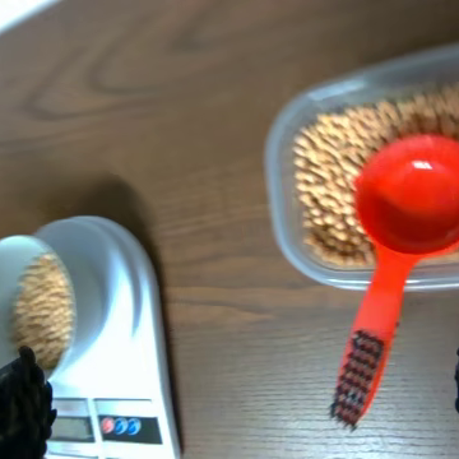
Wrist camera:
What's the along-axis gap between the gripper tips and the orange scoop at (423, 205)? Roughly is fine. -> 0.14 meters.
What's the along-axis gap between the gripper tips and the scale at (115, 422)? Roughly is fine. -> 0.18 meters.
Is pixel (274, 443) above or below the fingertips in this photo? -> In the photo, pixel (274, 443) is below the fingertips.
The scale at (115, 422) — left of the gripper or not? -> yes
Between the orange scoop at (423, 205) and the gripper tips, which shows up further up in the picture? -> In the picture, the orange scoop at (423, 205) appears further up.
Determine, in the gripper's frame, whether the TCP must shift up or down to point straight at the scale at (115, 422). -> It's down in the gripper's frame.
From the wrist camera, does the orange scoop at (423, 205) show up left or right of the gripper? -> Right, judging by the image.
